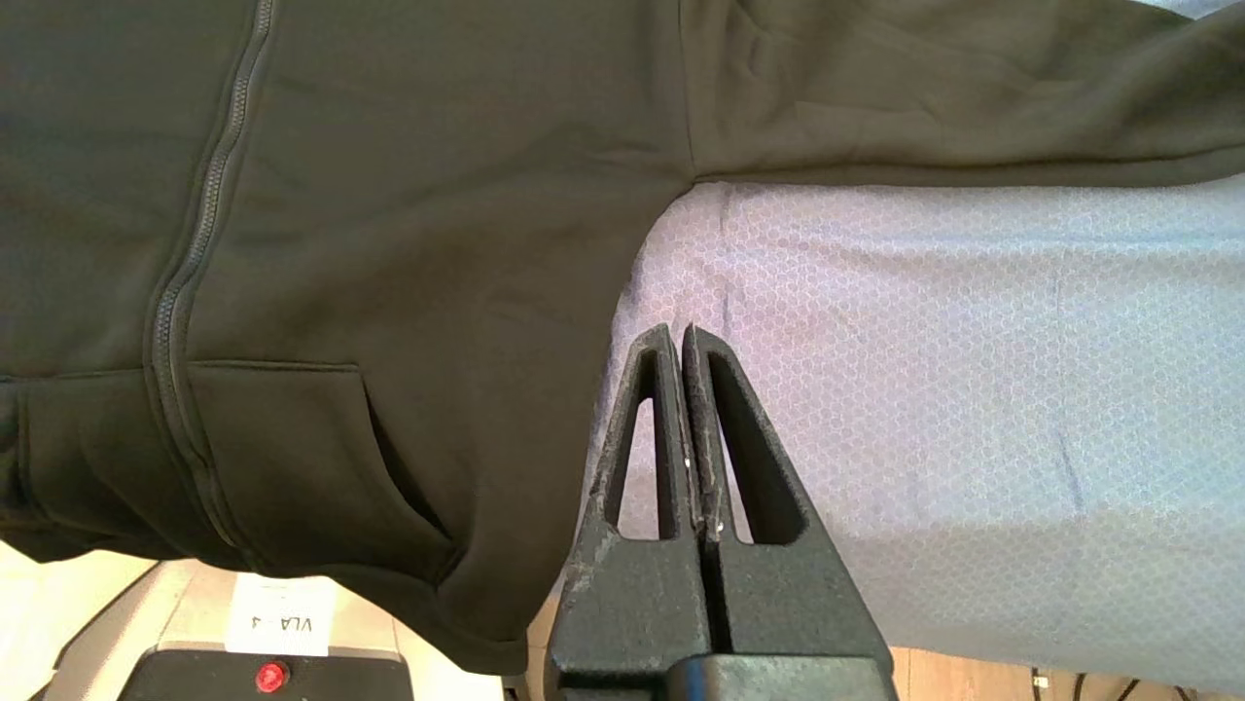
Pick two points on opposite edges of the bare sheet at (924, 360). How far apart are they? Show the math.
Real size ≈ 24.6 cm
Opposite edges: (924, 191), (924, 646)
Apparent size = 646 − 191 = 455 px
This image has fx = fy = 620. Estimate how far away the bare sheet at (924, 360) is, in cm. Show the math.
Distance from the camera = focal length × real size / apparent size = 620 × 24.6 / 455 = 33.5 cm
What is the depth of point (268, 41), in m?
0.369
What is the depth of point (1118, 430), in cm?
30.5
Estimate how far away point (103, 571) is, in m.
0.596
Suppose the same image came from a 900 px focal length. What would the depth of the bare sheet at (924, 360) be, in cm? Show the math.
Distance from the camera = focal length × real size / apparent size = 900 × 24.6 / 455 = 48.7 cm
